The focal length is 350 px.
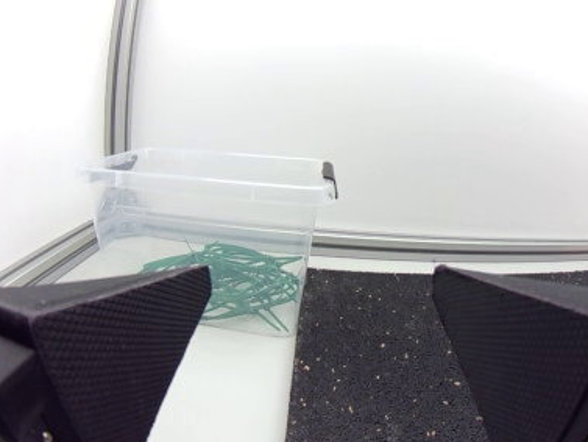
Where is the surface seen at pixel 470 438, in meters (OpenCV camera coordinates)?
(0.135, 0.180, 0.221)

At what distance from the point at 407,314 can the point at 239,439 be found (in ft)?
0.845

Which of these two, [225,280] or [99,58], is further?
[99,58]

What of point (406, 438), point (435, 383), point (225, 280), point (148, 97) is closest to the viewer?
point (406, 438)

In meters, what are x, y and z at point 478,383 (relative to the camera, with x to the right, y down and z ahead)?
(0.044, 0.042, 0.073)

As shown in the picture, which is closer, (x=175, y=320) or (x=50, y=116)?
(x=175, y=320)

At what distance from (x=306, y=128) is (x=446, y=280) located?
0.534 meters

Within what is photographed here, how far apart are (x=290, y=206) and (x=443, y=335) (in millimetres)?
230

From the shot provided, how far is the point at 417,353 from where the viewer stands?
33.6cm

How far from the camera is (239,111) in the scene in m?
0.593

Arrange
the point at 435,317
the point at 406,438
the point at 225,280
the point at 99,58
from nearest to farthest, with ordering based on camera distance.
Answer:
1. the point at 406,438
2. the point at 225,280
3. the point at 435,317
4. the point at 99,58

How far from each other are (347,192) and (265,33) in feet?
1.039

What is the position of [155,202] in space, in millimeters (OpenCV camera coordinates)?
(-139, -16, 336)

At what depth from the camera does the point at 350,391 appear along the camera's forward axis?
0.287 meters

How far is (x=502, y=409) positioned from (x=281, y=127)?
22.71 inches

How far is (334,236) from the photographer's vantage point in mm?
604

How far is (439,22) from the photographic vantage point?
1.678ft

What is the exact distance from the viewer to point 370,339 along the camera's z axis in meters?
0.362

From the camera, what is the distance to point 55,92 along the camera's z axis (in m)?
0.417

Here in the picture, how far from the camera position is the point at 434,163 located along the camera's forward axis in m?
0.593

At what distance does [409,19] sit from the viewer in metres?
0.516

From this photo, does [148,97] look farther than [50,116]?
Yes

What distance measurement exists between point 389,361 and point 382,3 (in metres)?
0.548
